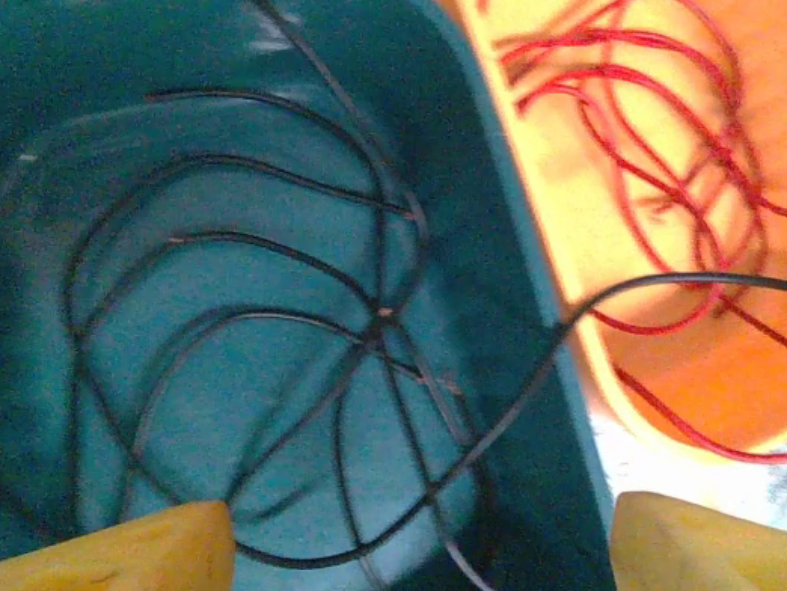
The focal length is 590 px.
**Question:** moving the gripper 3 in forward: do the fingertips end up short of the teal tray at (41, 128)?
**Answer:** Yes.

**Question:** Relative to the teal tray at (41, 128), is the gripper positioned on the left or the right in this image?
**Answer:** Right.

